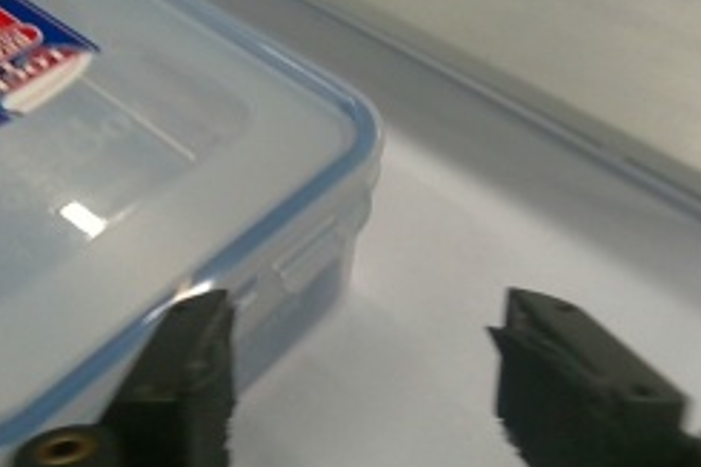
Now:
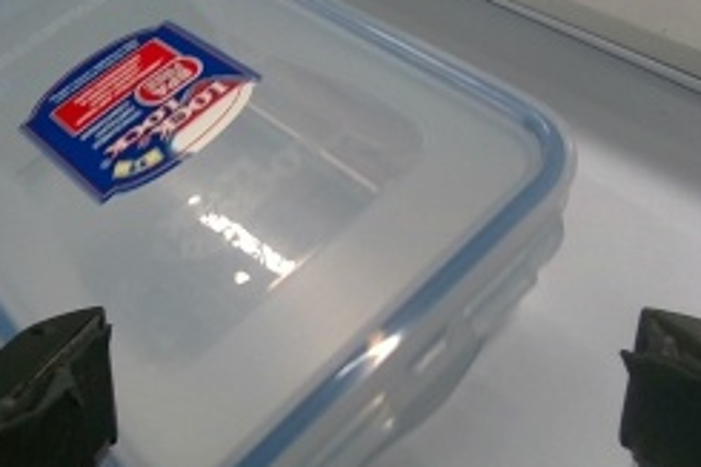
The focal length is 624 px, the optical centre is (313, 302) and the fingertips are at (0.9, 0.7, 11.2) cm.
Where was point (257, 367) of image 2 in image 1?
[66, 312]
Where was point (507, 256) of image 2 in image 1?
[316, 219]
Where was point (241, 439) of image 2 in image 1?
[44, 379]
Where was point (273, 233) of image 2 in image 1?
[94, 191]
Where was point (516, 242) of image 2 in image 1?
[325, 206]
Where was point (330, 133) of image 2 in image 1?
[157, 106]
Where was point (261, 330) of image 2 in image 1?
[74, 278]
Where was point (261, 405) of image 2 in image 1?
[67, 349]
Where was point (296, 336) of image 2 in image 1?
[108, 284]
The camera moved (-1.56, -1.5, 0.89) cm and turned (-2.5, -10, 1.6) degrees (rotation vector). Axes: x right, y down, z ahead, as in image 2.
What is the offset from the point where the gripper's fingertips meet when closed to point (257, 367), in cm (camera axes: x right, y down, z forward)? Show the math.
Same point in image 1: (66, 312)
Lens distortion: small
Without the rotation = (66, 312) rotated by (2.5, 10, -1.6) degrees = (185, 290)
Disparity in y = 290 − 367 = -77 px
Pixels from centre = 290 − 302 = -12 px
Depth = (focal length × move down − pixels from centre × move ahead) ÷ disparity = (624 × (-1.5) − (-12) × 0.89) ÷ (-77) = (-936 − (-10.68)) ÷ (-77) = -925.32 ÷ (-77) = 12.0 cm
Right of the camera = (x − centre x) × depth ÷ focal length = (257 − 313) × 12.0 ÷ 624 = -1.1 cm
Down from the camera = (y − centre y) × depth ÷ focal length = (367 − 302) × 12.0 ÷ 624 = 1.2 cm
Offset = (right, down, depth) − fingertips = (-1.1, 1.2, 12.0) − (0.9, 0.7, 11.2) = (-2.0, 0.5, 0.8) cm
Between the fingers? maybe
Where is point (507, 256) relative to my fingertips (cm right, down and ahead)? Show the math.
Same point in image 1: (316, 219)
Lens distortion: small
Without the rotation = (316, 219) rotated by (2.5, 10, -1.6) degrees = (424, 188)
Disparity in x = 424 − 507 = -83 px
Pixels from centre = 424 − 313 = 111 px
Depth = (focal length × move right − pixels from centre × move ahead) ÷ disparity = (624 × (-1.56) − 111 × 0.89) ÷ (-83) = (-973.44 − 98.79) ÷ (-83) = -1072.23 ÷ (-83) = 12.9 cm
Right of the camera = (x − centre x) × depth ÷ focal length = (507 − 313) × 12.9 ÷ 624 = 4.0 cm
Down from the camera = (y − centre y) × depth ÷ focal length = (256 − 302) × 12.9 ÷ 624 = -1.0 cm
Offset = (right, down, depth) − fingertips = (4.0, -1.0, 12.9) − (0.9, 0.7, 11.2) = (3.1, -1.7, 1.7) cm
Between the fingers? no
